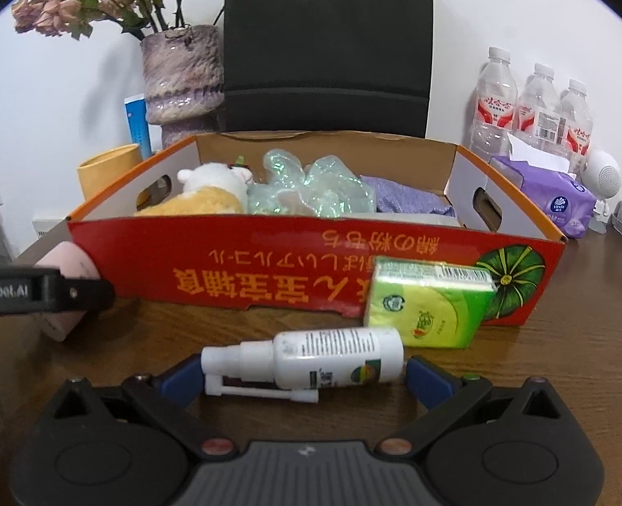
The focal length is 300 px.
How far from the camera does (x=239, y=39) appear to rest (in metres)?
0.303

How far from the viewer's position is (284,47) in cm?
30.1

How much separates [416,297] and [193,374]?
0.348ft

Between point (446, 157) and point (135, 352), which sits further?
point (446, 157)

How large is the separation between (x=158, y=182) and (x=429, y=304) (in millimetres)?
270

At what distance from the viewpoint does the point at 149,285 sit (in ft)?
0.608

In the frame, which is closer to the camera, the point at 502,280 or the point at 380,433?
the point at 380,433

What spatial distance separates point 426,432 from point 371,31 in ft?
1.185

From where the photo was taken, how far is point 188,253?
16.4cm

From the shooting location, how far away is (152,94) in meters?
0.354

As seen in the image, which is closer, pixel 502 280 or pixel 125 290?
pixel 502 280

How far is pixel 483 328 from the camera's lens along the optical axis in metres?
0.172

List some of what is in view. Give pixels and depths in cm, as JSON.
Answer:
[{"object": "red cardboard box", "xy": [267, 272], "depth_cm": 16.6}, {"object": "green tissue pack", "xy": [428, 303], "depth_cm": 13.9}, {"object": "purple tissue pack", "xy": [553, 194], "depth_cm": 26.5}, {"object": "white spray bottle", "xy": [303, 362], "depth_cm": 12.6}, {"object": "pink jar", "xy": [78, 260], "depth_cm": 16.1}]

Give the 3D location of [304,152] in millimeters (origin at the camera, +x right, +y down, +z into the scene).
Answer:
(-7, -119, 345)

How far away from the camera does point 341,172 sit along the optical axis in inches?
10.38

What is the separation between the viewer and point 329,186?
25.7 cm

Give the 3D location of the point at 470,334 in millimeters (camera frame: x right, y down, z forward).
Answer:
(89, 43, 148)

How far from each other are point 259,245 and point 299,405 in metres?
0.082
